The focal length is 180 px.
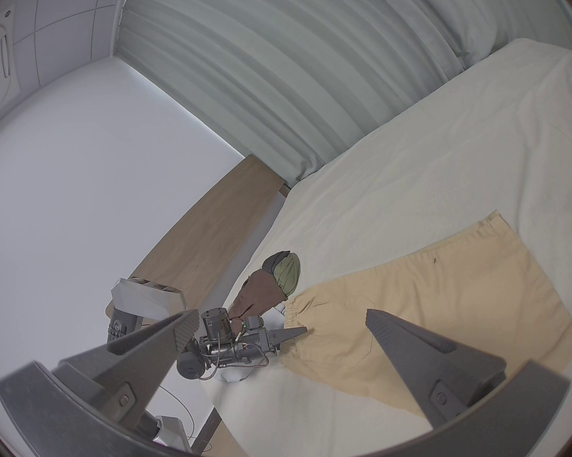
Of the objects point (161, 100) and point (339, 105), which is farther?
point (161, 100)

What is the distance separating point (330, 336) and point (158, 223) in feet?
3.547

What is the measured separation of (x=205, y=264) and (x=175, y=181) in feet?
2.009

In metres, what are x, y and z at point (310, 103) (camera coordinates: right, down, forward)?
(0.160, -0.788, 0.987)

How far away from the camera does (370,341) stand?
237 millimetres

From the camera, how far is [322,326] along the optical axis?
33.7 centimetres

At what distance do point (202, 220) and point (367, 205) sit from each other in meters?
0.930

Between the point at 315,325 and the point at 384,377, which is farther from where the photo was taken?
the point at 315,325

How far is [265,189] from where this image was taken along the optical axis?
1.411 metres

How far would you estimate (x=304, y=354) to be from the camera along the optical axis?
299mm

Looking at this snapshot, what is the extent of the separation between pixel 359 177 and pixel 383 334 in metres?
0.742

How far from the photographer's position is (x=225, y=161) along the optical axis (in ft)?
4.506

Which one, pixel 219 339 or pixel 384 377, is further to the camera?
pixel 219 339

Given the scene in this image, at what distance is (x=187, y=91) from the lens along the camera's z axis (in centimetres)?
112.7

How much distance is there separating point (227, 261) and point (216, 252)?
0.085 m

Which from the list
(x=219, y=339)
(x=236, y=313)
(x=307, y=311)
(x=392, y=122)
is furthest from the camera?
(x=392, y=122)

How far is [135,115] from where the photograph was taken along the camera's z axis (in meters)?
1.010

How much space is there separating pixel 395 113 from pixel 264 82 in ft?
2.834

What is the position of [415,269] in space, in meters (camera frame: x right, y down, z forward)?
(0.213, 0.069, 0.257)

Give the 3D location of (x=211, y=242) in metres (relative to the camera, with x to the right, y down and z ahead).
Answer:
(-0.450, 0.088, 1.035)

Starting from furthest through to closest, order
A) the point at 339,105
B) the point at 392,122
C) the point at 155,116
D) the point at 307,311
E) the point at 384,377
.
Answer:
the point at 155,116, the point at 339,105, the point at 392,122, the point at 307,311, the point at 384,377

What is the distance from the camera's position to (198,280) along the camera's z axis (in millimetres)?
919

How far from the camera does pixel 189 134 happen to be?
1252mm
